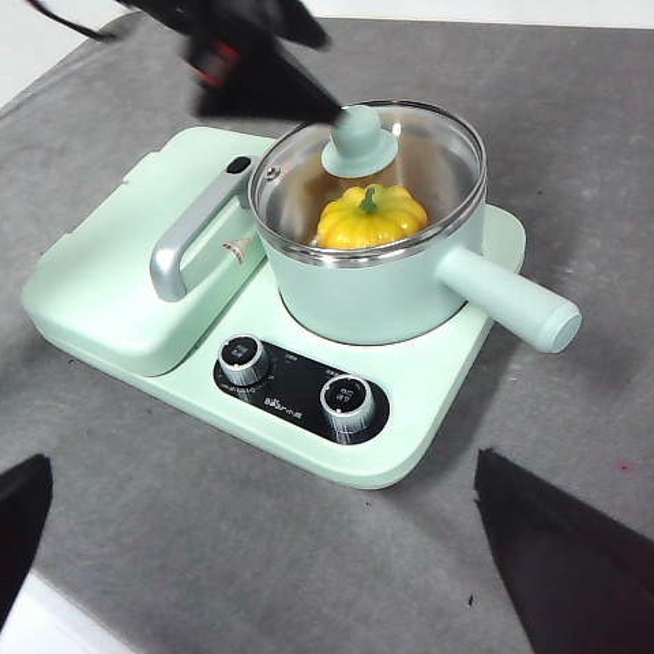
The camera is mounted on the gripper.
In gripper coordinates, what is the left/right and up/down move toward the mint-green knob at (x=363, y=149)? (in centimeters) The in-plane displacement from the gripper axis to the mint-green knob at (x=363, y=149) amounts to 6.1 centimeters to the right and 3.6 centimeters up.
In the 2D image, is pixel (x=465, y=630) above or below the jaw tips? In the 2D image, pixel (x=465, y=630) is below the jaw tips.
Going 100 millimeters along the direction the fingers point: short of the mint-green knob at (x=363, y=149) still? yes
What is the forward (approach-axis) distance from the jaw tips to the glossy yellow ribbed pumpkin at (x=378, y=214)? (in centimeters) It's 33.1 centimeters.
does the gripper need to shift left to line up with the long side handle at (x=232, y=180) yes
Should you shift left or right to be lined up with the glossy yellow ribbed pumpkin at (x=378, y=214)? It's right for the glossy yellow ribbed pumpkin at (x=378, y=214).
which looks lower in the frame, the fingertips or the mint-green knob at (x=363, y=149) The fingertips are lower in the frame.
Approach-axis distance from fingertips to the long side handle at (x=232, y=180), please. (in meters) Something like 0.379 meters.
